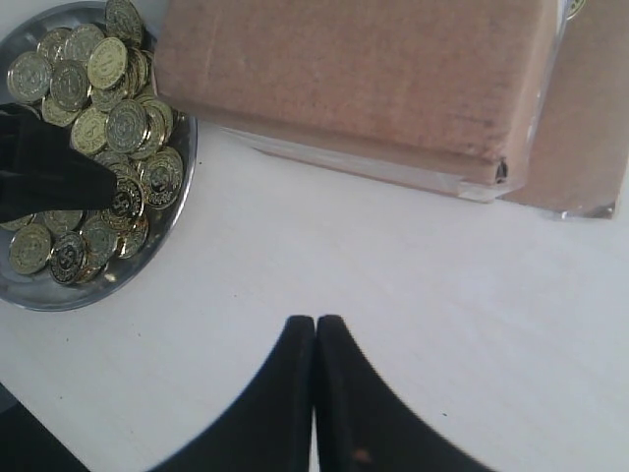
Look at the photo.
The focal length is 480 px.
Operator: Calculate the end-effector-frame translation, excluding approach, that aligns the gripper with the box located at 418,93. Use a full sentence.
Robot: To face the box located at 418,93 head-on, the hand should translate 3.4 cm to the right and 5.5 cm up.
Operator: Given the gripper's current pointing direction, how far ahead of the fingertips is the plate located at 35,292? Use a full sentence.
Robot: Only counting the approach direction, the plate is forward of the fingertip plane by 17.8 cm.
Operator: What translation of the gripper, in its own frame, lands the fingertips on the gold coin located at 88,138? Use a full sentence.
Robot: Reaching the gold coin located at 88,138 means the fingers travel 14.4 cm to the left, 0.9 cm up and 21.8 cm forward.
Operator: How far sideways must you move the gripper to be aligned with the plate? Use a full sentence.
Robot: Taken left-right from the claw, the plate is located 17.5 cm to the left.
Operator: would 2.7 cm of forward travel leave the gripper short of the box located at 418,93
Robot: Yep.
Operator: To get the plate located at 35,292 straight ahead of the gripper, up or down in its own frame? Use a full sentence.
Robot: To aim directly at the plate located at 35,292, the end effector must shift, in its own frame, down.
